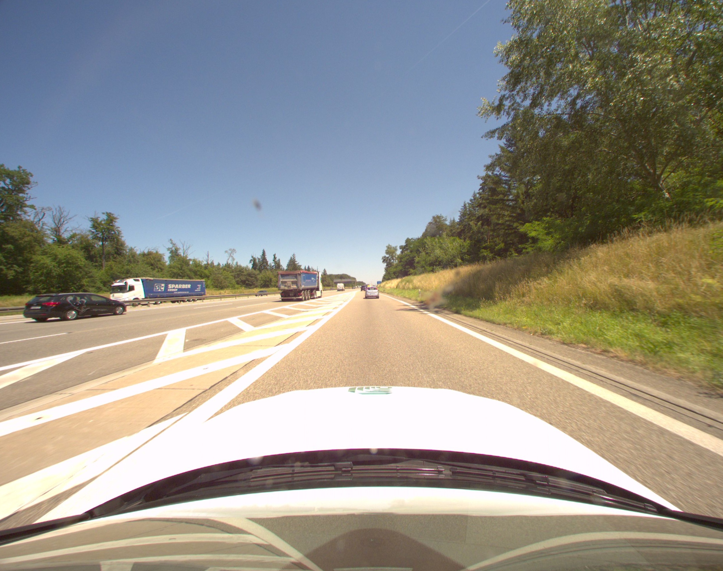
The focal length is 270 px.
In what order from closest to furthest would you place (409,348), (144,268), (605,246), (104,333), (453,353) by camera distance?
1. (453,353)
2. (409,348)
3. (104,333)
4. (605,246)
5. (144,268)

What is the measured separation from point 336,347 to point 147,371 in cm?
379

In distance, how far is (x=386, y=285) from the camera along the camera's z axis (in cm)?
7386

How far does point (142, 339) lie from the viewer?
869 centimetres

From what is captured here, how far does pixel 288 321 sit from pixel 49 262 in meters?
73.1

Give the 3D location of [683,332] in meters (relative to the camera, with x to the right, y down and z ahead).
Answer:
(6.00, 0.91, 5.12)

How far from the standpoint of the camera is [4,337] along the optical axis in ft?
31.7

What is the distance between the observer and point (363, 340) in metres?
7.57

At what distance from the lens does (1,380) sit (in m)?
4.79

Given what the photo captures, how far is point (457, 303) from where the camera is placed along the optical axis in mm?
16530

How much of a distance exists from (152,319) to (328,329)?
1153cm

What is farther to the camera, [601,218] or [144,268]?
[144,268]

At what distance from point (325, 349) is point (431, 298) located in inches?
678

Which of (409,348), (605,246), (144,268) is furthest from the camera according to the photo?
(144,268)

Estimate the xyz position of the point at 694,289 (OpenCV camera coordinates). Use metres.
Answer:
(6.85, 0.12, 5.65)

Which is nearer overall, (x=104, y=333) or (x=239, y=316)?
(x=104, y=333)

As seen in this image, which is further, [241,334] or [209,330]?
[209,330]

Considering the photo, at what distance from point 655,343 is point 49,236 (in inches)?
4299

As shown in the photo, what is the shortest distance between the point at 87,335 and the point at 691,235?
64.3 ft

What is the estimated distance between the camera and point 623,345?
5.29 m

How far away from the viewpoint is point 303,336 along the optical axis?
8.44m

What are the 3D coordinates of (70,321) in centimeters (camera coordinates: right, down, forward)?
(-1605, 201, 1465)

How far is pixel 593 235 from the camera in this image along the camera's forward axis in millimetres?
15791
